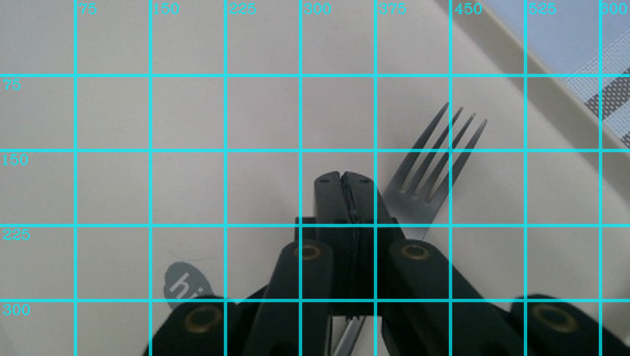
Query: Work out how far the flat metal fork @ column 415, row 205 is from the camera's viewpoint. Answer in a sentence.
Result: That's 0.144 metres.
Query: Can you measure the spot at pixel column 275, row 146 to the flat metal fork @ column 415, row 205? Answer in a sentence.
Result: It's about 0.068 metres.
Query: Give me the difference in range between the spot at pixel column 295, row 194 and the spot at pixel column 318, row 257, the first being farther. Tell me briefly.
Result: 0.079 metres.
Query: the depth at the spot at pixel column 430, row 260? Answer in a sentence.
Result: It's 0.067 metres away.
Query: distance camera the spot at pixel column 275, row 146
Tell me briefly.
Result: Looks like 0.152 metres.
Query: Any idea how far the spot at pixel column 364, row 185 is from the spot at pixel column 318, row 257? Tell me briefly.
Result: Around 0.032 metres, point to point.
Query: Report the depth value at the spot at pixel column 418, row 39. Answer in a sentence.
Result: It's 0.162 metres away.
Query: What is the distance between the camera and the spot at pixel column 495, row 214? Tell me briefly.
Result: Depth: 0.146 metres.
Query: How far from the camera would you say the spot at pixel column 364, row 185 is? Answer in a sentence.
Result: The spot at pixel column 364, row 185 sits about 0.093 metres away.
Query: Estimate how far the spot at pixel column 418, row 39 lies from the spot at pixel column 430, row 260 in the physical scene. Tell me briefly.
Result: Straight line: 0.131 metres.
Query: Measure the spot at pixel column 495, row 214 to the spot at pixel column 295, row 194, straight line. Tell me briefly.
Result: About 0.090 metres.
